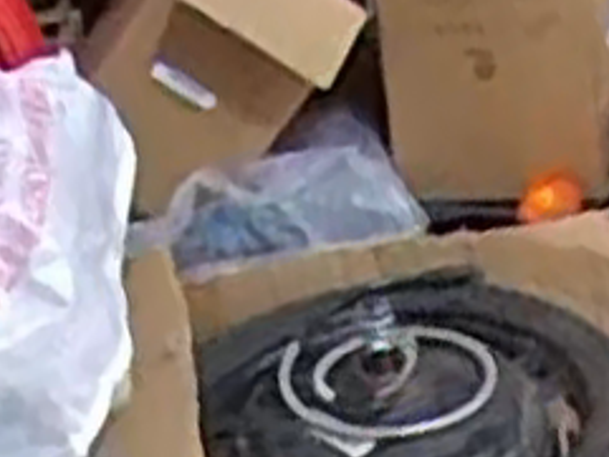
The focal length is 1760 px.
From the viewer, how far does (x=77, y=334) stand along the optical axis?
47.26 inches

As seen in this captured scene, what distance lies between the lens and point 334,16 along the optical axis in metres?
1.459

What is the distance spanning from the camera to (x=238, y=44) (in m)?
1.438

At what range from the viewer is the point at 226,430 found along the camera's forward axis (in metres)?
1.257

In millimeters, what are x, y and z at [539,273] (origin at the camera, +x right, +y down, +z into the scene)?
(188, 36, 1404)

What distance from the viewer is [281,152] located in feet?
4.863

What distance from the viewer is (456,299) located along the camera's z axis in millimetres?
1365

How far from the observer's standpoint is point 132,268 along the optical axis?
1.352 m

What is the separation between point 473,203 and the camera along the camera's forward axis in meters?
1.545

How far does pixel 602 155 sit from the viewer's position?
1.593m

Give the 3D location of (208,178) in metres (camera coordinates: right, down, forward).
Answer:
(-0.079, -0.041, 1.465)

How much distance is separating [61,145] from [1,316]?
0.144 m

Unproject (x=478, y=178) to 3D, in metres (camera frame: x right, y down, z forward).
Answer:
(0.153, -0.044, 1.539)

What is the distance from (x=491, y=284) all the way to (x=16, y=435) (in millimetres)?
401
